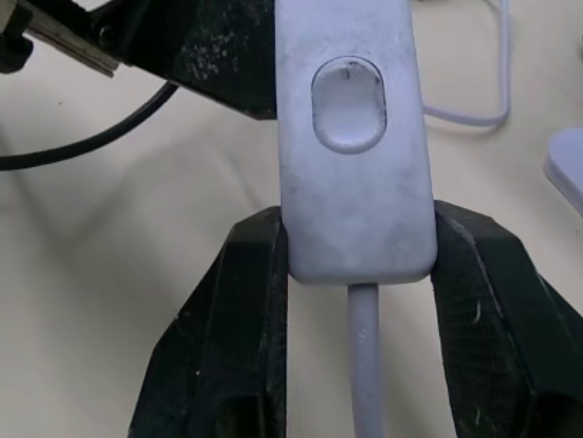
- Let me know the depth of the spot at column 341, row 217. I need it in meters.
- 0.089 m
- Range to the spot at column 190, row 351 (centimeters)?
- 6.8 cm
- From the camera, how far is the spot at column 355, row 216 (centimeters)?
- 8.9 cm
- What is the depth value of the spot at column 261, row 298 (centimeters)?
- 7.1 cm
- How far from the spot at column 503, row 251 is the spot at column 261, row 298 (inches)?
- 1.3 in
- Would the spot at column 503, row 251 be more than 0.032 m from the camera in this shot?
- yes
